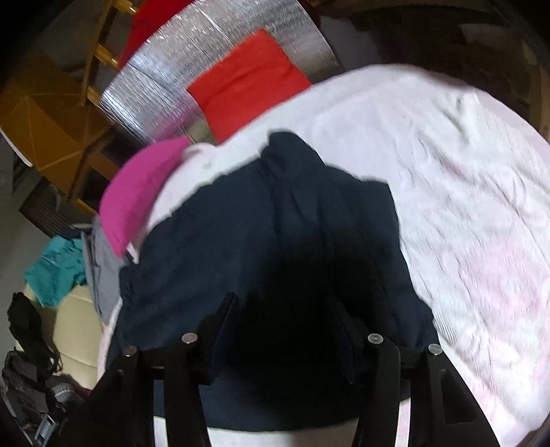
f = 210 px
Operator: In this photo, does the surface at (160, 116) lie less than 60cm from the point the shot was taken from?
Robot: Nope
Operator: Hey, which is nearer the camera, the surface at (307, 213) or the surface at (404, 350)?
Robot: The nearer one is the surface at (404, 350).
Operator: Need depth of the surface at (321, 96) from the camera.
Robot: Roughly 41.3cm.
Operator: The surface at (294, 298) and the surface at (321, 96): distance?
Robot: About 47.7cm apart.
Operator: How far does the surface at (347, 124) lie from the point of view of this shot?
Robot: I'd estimate 29.0cm.
